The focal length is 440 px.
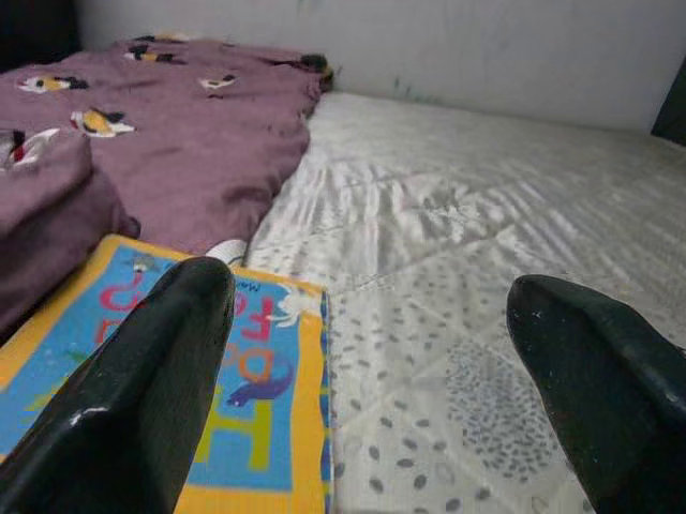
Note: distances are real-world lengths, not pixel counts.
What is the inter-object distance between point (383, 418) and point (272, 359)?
0.075 meters

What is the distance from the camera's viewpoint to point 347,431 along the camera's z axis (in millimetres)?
247

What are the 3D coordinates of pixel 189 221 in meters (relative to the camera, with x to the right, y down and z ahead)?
(-0.142, -0.034, 0.396)

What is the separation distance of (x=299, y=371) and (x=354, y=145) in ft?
1.990

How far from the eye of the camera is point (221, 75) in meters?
1.099

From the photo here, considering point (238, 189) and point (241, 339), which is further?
point (238, 189)

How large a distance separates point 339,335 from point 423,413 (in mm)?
84

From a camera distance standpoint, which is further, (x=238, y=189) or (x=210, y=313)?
(x=238, y=189)

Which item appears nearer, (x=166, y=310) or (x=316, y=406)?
(x=166, y=310)

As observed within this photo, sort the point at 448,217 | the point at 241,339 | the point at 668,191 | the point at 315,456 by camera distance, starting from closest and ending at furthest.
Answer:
the point at 315,456, the point at 241,339, the point at 448,217, the point at 668,191

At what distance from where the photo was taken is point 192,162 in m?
0.538

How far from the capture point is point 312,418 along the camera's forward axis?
9.54 inches

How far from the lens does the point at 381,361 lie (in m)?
0.301

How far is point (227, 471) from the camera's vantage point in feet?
0.661

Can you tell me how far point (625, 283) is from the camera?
458 millimetres

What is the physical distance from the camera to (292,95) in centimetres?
99.6

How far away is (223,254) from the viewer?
0.363 metres

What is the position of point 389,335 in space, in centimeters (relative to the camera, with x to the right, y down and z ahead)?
(3.3, 5.7, 32.5)

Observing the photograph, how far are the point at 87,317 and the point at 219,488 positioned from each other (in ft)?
0.425

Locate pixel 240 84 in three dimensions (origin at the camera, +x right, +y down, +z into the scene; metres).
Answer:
(-0.246, -0.410, 1.023)

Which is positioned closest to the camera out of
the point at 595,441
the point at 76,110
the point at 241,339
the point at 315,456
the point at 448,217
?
the point at 595,441

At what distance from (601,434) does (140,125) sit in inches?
28.86

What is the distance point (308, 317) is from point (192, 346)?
243mm
